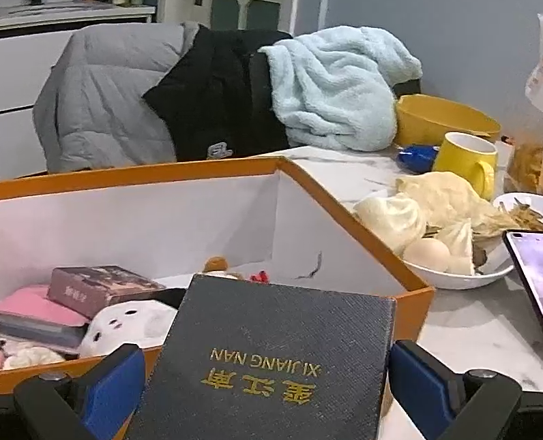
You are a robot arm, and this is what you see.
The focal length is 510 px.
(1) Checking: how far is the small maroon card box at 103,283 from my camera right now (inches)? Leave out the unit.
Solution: 13.3
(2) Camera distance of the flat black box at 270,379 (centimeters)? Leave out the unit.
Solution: 12.2
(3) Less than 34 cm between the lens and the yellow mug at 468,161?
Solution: No
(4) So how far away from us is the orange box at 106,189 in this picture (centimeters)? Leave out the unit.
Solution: 37.0
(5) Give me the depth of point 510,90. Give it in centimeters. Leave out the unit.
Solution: 86.6
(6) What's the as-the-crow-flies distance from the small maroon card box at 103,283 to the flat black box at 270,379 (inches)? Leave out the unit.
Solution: 9.7
